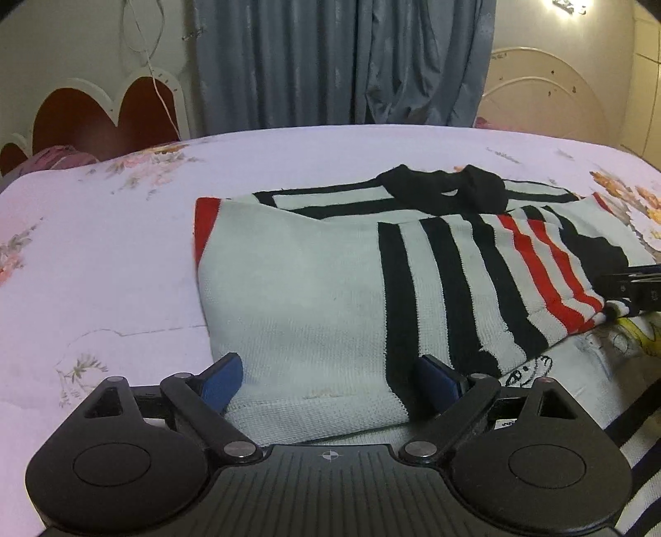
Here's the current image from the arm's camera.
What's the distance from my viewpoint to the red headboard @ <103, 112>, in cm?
102.8cm, roughly.
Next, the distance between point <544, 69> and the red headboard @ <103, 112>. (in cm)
roughly 251.9cm
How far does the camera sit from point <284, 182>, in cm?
Roughly 29.4cm.
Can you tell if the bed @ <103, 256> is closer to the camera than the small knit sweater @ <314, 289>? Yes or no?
No.
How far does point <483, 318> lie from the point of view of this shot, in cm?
Looks like 15.8cm.
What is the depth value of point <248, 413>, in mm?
Its depth is about 124mm.
